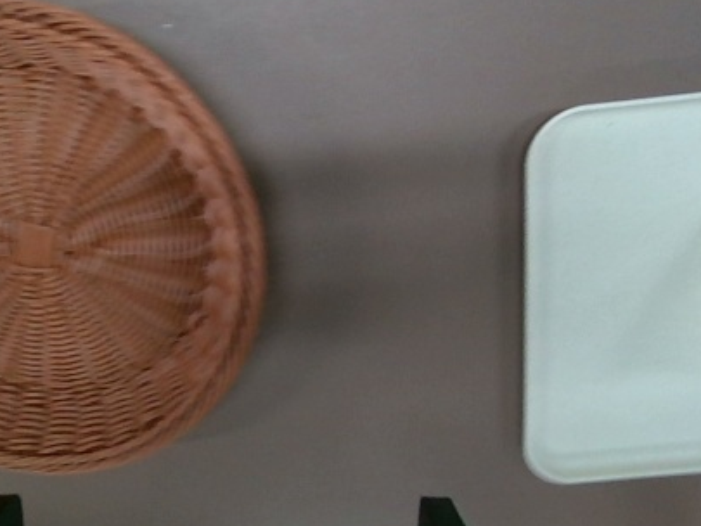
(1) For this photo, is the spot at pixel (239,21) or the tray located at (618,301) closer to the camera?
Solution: The spot at pixel (239,21).
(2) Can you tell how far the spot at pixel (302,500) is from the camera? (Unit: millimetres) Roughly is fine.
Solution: About 501 mm.
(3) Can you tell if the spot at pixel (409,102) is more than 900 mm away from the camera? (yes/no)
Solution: No.
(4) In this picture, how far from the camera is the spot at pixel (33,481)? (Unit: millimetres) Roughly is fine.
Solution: Estimated at 483 mm.
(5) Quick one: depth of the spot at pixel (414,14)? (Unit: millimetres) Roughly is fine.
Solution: The depth is 404 mm.
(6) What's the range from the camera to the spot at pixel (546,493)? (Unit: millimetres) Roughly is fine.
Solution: Somewhere near 512 mm.
